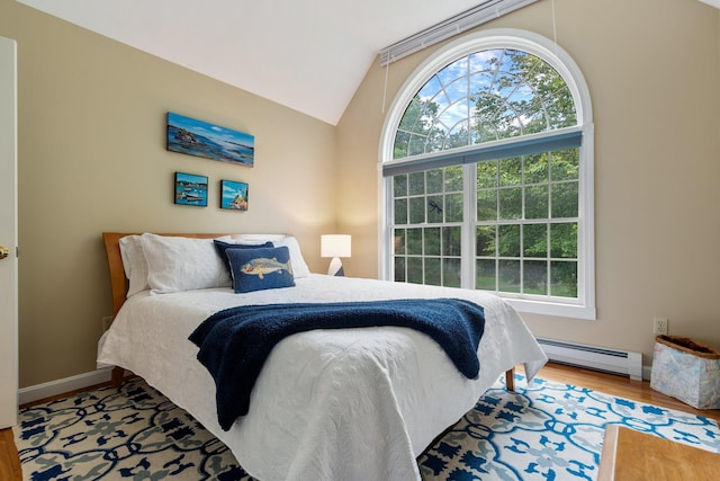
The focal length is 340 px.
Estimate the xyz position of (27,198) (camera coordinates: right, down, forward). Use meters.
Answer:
(-2.11, -0.26, 2.14)

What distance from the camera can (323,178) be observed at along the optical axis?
13.7ft

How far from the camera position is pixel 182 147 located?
283 cm

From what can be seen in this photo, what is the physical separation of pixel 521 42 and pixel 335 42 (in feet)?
5.86

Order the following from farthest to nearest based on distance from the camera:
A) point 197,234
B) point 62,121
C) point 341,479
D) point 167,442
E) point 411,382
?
point 197,234 > point 62,121 > point 167,442 > point 411,382 > point 341,479

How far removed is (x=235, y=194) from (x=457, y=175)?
2.21 meters

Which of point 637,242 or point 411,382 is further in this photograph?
point 637,242

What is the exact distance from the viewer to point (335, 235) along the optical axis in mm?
3736

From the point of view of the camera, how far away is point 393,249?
397 centimetres

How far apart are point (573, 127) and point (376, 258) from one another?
2266 mm

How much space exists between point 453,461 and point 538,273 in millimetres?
1976

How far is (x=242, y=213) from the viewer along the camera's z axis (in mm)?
3320

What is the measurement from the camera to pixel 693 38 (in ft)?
7.49

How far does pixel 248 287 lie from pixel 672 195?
9.85 feet

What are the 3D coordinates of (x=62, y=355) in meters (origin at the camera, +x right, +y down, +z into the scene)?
(-2.01, 0.78, 2.28)

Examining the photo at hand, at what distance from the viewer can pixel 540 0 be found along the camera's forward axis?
2.86 meters

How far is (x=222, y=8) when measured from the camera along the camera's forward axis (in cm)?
273

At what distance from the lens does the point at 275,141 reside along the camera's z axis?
11.9 feet

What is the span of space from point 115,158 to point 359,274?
8.67ft

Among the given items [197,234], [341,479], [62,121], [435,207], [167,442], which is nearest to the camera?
[341,479]

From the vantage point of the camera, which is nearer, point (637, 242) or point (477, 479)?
point (477, 479)

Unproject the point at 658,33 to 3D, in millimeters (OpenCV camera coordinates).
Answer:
(2129, -1476, 2400)

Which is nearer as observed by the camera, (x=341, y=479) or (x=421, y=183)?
(x=341, y=479)
